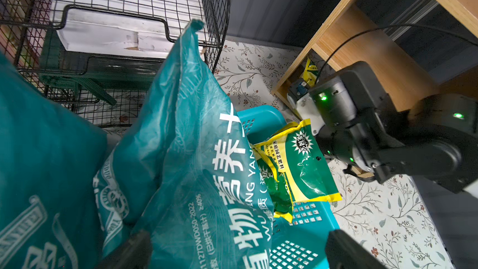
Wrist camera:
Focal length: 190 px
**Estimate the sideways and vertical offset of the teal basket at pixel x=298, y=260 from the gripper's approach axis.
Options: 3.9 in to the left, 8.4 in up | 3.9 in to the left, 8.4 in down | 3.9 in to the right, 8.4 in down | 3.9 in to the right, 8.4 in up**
3.9 in to the right, 8.4 in down

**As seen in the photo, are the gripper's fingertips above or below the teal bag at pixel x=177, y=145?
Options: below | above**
below

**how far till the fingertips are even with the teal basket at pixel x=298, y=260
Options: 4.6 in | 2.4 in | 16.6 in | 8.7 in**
4.6 in

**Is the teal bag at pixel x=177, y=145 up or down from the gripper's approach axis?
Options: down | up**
up

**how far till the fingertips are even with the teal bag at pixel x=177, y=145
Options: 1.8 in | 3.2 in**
1.8 in

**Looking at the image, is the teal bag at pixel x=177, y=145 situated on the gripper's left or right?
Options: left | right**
left

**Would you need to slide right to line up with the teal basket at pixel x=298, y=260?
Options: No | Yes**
Yes

